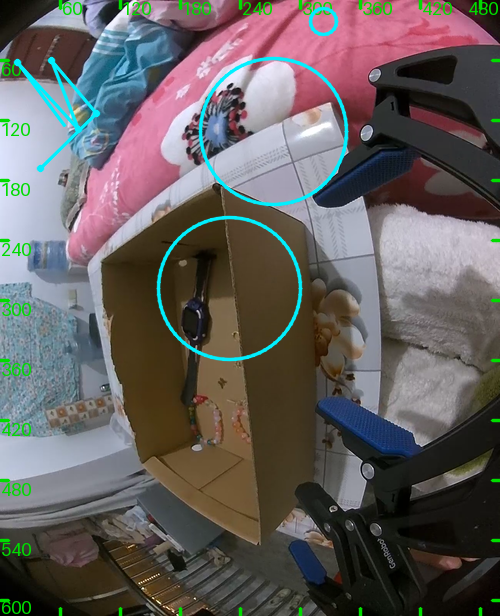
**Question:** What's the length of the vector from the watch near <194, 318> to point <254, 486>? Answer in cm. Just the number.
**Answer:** 22.9

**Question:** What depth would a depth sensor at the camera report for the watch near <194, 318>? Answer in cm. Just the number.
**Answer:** 29.4

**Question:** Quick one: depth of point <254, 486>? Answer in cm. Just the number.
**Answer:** 22.5

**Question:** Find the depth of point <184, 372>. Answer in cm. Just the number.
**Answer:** 34.1

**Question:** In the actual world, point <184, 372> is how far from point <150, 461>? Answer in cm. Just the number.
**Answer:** 15.4

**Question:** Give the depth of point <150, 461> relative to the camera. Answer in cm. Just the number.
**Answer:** 26.5

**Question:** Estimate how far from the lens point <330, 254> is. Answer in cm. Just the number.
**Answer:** 20.1

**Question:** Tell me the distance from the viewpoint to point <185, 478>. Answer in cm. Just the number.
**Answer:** 23.7

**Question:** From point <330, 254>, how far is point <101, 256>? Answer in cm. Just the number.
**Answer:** 59.9

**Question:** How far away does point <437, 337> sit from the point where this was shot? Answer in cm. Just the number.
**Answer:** 17.4

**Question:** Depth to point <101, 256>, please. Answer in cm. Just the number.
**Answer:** 54.6

